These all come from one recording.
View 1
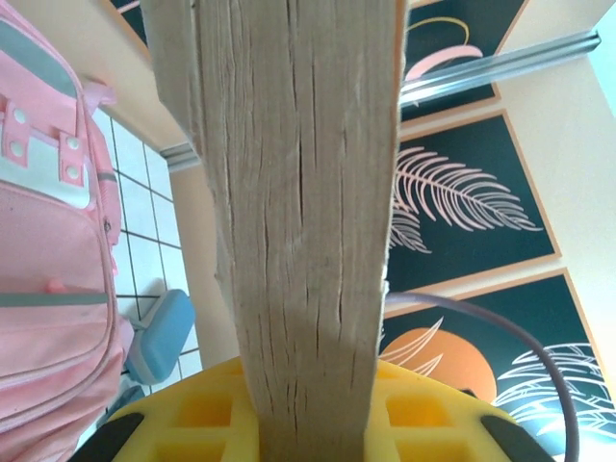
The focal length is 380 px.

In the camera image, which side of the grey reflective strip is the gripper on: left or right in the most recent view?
Right.
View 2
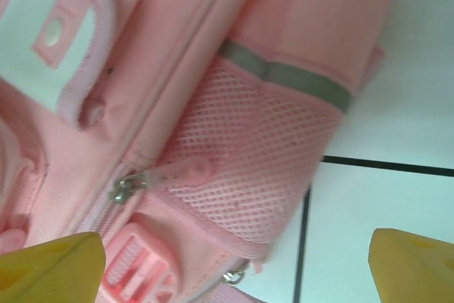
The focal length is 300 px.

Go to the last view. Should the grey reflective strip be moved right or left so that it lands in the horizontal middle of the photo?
Left.
